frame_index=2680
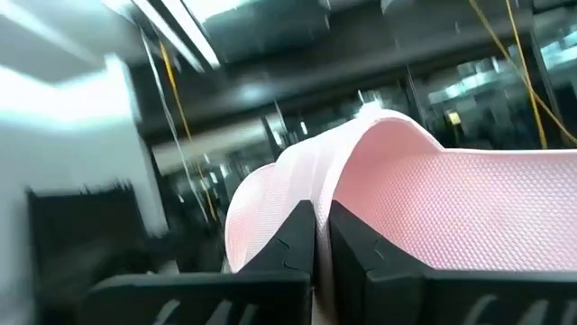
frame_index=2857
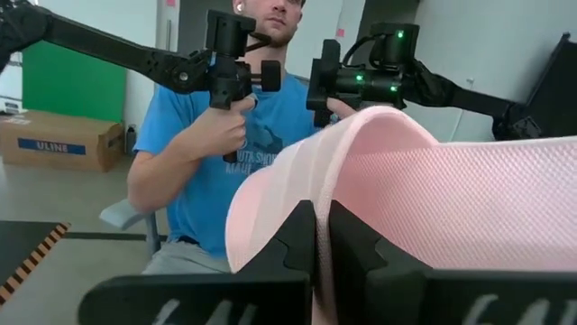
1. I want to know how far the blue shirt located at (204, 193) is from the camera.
Looks like 0.61m.
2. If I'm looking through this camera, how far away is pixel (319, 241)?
Pixel (319, 241) sits about 0.09m away.
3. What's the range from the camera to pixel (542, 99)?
2.18m from the camera.
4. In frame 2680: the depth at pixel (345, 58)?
Around 3.07m.
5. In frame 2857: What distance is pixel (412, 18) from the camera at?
Its depth is about 3.21m.
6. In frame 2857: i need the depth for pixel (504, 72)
Depth: 2.48m.
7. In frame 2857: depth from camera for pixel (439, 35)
Roughly 2.93m from the viewpoint.
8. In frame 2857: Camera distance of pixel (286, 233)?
It's about 0.08m away.
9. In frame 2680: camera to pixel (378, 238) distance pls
0.07m or so.
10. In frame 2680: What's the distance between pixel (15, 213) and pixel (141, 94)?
approx 1.54m
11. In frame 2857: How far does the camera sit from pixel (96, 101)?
About 2.86m from the camera.
